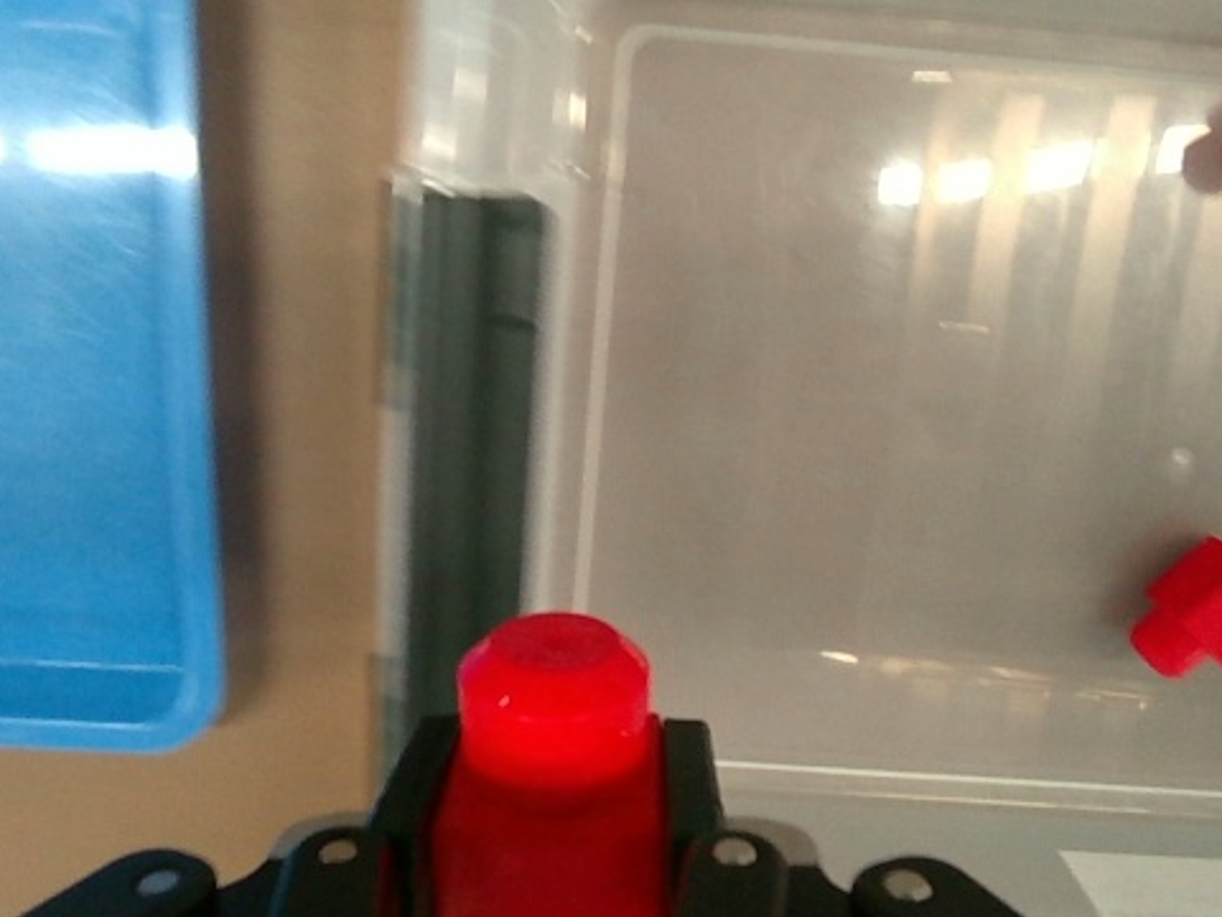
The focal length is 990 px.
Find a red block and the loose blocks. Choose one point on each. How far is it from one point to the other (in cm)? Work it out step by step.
Red block: pixel (551, 778), depth ≈ 12.7 cm
Loose blocks: pixel (1205, 602), depth ≈ 39.6 cm
Difference in the image plane ≈ 24.6 cm
Depth difference = 39.6 - 12.7 = 26.9 cm
Distance = √(difference in the image plane² + depth difference²) = √(24.6² + 26.9²) = 36.5 cm
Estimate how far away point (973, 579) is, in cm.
42.1
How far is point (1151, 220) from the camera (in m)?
0.384
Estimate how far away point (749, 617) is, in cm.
42.6
